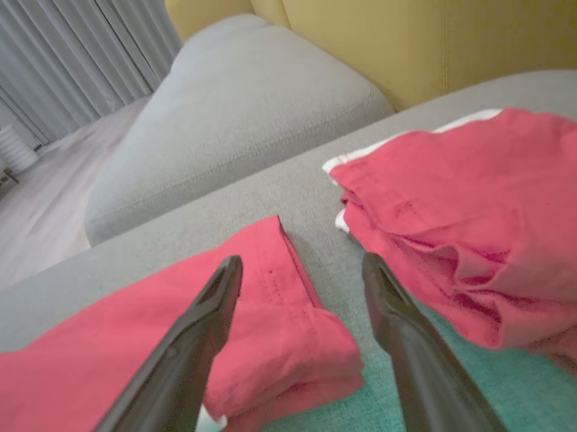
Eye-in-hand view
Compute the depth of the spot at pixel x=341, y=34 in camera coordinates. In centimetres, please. It's 69.8 cm away.
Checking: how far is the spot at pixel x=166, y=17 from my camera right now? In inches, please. The camera is 117.2 in from the spot at pixel x=166, y=17.
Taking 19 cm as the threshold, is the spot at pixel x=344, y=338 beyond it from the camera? nope
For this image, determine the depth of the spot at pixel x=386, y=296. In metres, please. I'd estimate 0.083 m.
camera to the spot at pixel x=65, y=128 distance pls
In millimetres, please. That's 3327 mm.
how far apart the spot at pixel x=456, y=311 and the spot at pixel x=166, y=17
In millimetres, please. Looks like 3681 mm.
